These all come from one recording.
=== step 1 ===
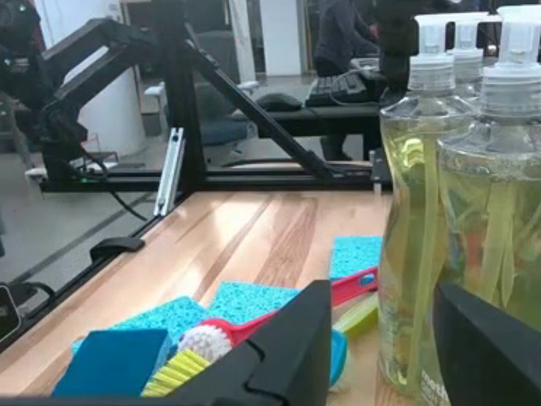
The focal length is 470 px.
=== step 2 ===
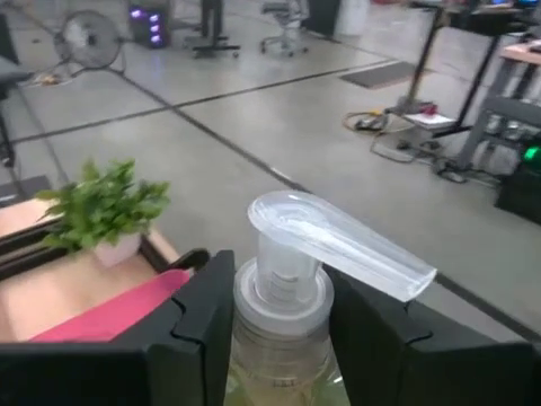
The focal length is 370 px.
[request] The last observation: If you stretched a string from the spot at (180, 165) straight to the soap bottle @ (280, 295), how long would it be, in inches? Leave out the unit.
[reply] 94.7
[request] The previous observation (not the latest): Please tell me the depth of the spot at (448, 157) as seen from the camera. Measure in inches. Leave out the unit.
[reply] 7.3
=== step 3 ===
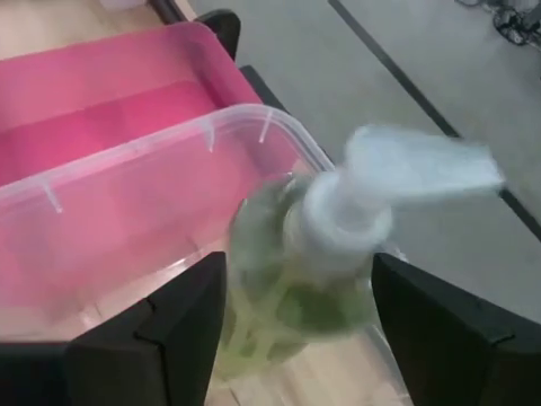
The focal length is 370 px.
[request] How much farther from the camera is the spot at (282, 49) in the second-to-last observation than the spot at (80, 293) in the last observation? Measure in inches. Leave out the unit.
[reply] 188.1
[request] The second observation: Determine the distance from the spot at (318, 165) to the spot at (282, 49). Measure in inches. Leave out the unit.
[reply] 122.6
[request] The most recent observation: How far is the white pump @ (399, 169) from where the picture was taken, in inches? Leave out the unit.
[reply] 3.4
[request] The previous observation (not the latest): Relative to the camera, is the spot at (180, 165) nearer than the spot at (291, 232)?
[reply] no
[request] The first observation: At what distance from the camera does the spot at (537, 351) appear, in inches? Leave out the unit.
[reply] 2.5
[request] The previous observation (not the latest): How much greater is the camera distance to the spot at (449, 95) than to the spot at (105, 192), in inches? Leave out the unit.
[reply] 115.7
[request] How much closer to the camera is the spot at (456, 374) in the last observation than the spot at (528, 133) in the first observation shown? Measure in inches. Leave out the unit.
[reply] 4.1
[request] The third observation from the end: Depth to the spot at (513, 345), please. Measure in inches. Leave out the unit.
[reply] 2.6
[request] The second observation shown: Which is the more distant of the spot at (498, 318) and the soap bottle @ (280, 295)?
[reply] spot at (498, 318)
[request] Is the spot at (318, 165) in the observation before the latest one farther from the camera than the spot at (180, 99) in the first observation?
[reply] yes
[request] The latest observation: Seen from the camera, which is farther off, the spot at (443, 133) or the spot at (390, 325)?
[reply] spot at (443, 133)
